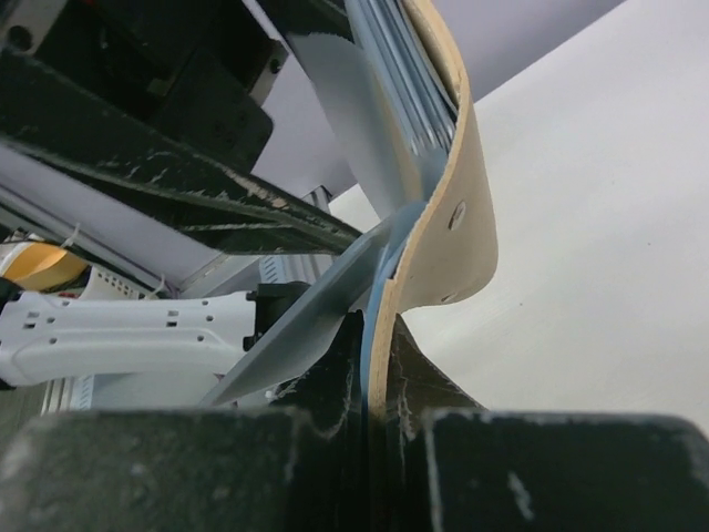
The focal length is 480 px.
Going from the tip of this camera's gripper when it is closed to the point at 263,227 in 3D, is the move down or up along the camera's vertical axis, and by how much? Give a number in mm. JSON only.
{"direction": "up", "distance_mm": 31}

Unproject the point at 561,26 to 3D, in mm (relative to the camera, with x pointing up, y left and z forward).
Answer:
(323, -279, 626)

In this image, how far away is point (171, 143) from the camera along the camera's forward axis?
0.456ft

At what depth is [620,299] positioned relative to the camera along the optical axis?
0.404 meters

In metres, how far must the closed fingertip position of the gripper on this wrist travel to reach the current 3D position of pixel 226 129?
0.095

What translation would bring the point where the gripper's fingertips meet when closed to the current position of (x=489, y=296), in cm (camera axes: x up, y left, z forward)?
(-1.3, -13.0, 32.7)

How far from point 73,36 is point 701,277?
44.4 cm

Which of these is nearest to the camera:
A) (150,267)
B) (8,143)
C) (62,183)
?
(8,143)

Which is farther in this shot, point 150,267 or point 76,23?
point 150,267

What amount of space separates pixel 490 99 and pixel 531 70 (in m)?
0.062

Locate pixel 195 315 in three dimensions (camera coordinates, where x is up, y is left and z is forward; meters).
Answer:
(-0.041, 0.131, 0.403)

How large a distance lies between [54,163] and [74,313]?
315 mm

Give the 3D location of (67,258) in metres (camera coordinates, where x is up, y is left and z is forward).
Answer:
(0.011, 0.453, 0.780)

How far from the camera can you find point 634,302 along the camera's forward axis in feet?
1.302

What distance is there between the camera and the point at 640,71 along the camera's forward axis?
514 mm

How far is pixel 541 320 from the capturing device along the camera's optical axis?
43.4 cm

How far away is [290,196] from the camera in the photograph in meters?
0.150

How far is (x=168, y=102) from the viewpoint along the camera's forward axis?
0.533ft

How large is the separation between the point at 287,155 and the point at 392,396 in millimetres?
627

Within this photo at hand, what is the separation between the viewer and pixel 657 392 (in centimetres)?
35.4

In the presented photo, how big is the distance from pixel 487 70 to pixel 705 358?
18.16 inches

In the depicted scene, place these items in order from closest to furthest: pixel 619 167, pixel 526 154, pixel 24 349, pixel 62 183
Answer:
pixel 24 349, pixel 619 167, pixel 526 154, pixel 62 183

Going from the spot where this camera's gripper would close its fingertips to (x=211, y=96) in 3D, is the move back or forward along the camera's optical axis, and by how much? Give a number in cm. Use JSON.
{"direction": "forward", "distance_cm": 2.5}

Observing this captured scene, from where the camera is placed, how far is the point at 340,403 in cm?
7.9

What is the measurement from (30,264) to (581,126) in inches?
31.93

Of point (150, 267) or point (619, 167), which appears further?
point (150, 267)

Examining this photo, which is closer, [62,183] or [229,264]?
[62,183]
